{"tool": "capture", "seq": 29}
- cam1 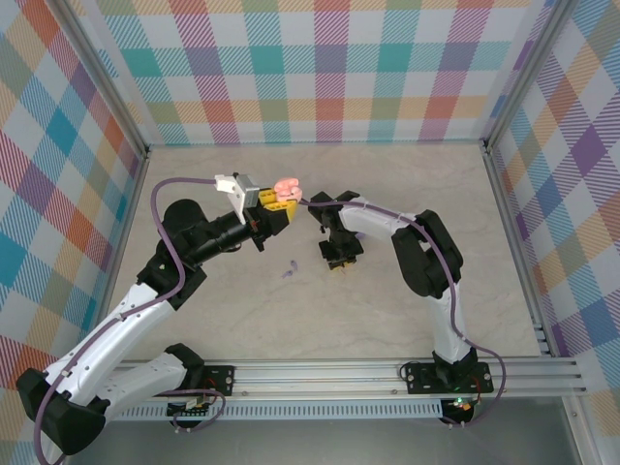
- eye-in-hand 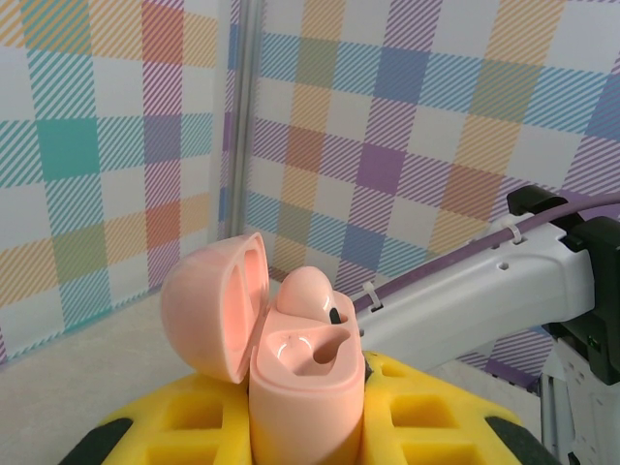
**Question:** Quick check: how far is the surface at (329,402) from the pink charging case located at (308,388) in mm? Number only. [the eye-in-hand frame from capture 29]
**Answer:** 4

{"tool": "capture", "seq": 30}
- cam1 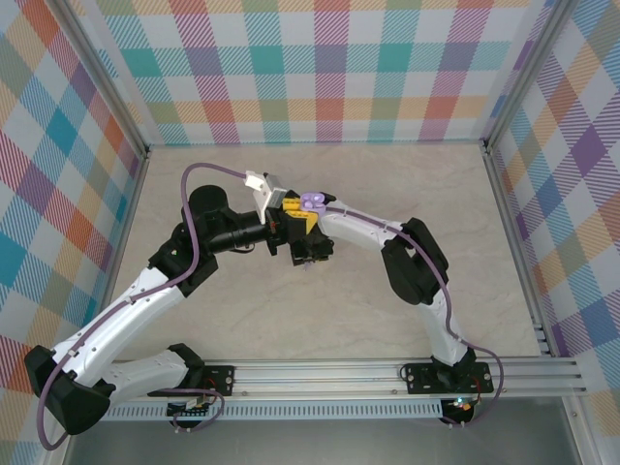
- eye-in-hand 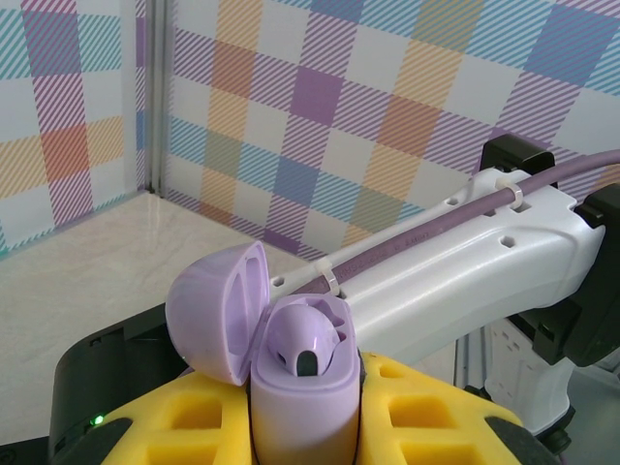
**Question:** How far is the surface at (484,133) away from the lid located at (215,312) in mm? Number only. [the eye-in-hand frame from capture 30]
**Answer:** 659

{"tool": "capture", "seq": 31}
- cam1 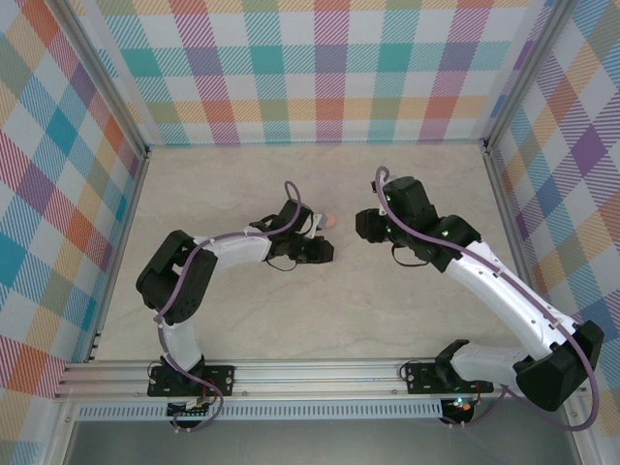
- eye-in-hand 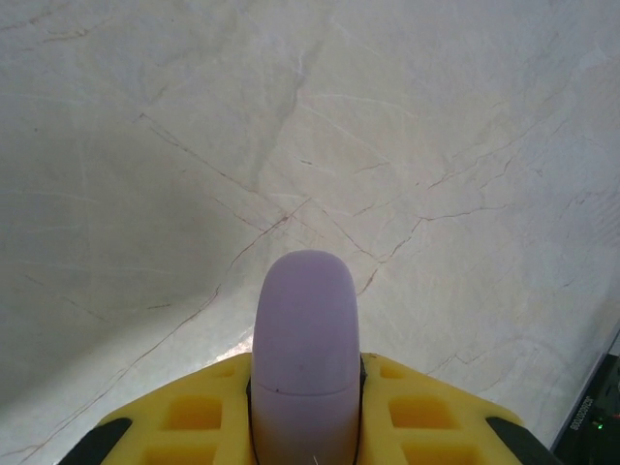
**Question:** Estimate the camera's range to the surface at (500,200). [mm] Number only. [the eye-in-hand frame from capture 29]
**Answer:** 668

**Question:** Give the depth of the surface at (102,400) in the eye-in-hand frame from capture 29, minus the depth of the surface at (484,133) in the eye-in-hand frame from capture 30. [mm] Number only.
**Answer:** -103

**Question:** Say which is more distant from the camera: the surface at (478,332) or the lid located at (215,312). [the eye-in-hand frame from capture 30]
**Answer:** surface at (478,332)

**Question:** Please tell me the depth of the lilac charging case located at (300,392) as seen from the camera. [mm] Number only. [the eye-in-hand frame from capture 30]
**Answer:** 67

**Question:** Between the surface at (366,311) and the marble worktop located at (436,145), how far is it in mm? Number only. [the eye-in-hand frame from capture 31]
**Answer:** 93

